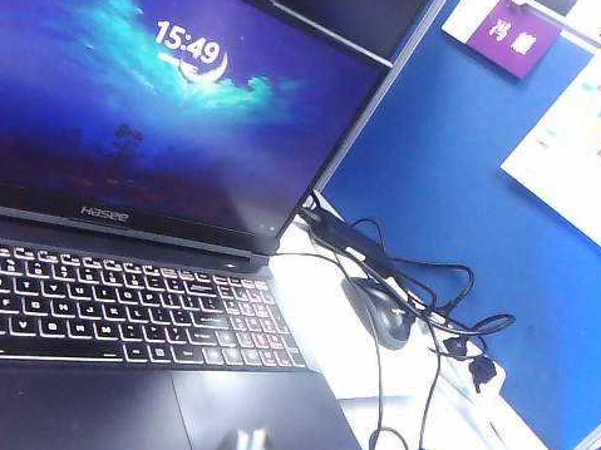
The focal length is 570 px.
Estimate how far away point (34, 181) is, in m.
0.43
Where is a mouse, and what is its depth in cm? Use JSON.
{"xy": [372, 301], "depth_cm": 63.8}
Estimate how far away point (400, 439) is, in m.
0.55
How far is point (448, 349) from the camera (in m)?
0.76
